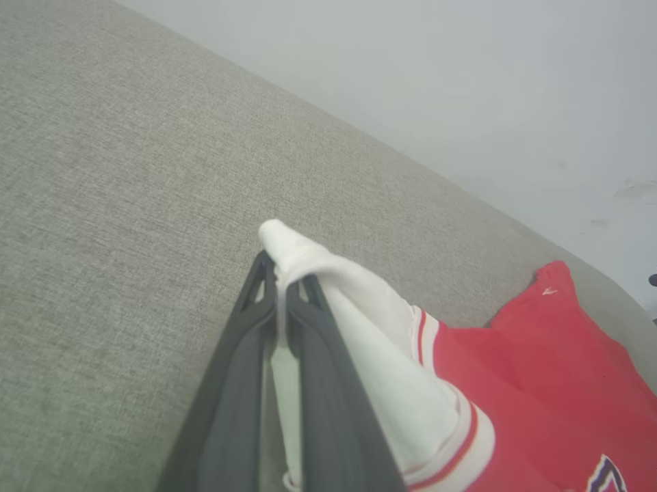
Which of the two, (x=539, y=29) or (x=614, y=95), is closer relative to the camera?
(x=539, y=29)

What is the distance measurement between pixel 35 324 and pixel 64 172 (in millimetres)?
83

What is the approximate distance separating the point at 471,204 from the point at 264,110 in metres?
0.271

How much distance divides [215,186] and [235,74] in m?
0.191

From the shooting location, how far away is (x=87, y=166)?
0.166 meters

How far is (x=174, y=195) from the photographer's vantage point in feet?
0.606

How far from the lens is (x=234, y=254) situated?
0.601 feet

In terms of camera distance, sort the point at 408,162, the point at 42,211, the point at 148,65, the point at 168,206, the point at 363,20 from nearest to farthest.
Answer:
the point at 42,211, the point at 168,206, the point at 148,65, the point at 408,162, the point at 363,20

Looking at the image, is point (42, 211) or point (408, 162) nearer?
point (42, 211)

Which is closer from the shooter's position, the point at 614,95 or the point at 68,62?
the point at 68,62

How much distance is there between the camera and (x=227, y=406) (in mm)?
57

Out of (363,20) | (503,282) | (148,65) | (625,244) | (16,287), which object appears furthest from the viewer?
(625,244)

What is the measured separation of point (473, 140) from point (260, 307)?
0.668m

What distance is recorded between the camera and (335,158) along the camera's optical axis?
12.41 inches

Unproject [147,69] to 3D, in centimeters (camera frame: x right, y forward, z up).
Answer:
(-14.9, 25.4, 14.6)

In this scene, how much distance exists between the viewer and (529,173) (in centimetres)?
69.1

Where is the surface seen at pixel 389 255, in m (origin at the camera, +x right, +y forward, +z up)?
(0.045, 0.256, -0.007)

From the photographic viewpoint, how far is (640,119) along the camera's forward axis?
61.3cm

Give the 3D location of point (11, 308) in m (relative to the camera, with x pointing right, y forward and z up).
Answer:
(-0.123, 0.115, -0.025)

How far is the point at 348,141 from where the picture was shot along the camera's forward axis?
0.363m

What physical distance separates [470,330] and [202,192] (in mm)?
209

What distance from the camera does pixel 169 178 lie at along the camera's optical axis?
0.190m

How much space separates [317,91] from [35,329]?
21.90 inches
